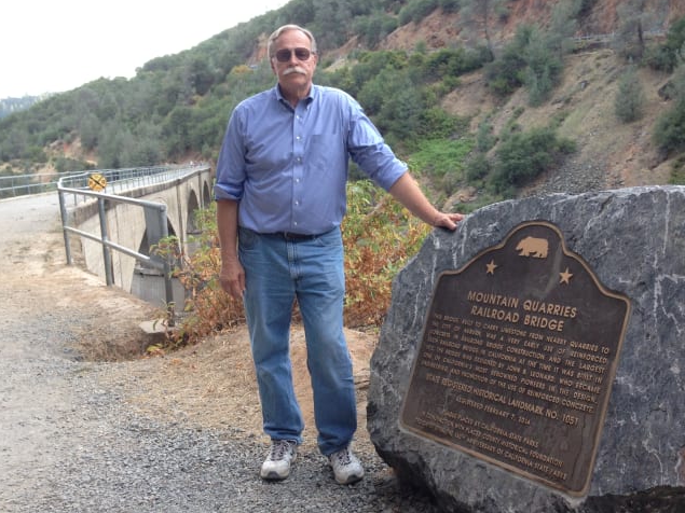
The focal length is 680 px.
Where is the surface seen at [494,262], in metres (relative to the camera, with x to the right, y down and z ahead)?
(0.62, 0.02, 2.76)

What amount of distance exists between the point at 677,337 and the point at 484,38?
61581mm

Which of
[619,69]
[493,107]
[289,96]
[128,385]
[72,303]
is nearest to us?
[289,96]

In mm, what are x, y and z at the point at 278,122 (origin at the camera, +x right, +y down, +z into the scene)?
(-275, -582, 2976)

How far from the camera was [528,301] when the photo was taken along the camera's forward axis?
8.53ft

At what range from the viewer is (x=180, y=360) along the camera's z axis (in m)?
5.17

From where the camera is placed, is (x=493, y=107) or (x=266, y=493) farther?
(x=493, y=107)

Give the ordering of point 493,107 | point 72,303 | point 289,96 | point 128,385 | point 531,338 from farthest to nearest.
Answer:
point 493,107 → point 72,303 → point 128,385 → point 289,96 → point 531,338

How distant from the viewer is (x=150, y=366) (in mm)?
5141

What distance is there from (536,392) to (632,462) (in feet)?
1.47

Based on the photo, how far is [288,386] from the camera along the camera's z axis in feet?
10.6

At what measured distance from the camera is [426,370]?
2893mm

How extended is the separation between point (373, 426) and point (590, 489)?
106 cm

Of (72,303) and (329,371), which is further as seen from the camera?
(72,303)

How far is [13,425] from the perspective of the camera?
4.09 metres

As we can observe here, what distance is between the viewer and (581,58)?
4866cm

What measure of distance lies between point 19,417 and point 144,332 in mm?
1967

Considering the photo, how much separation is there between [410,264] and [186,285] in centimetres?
343

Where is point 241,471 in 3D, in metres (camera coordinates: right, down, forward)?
(-0.49, 1.04, 3.35)

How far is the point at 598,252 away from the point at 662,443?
0.68m

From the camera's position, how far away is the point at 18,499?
10.5ft

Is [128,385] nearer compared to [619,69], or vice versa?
[128,385]

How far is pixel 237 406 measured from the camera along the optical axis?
4178mm
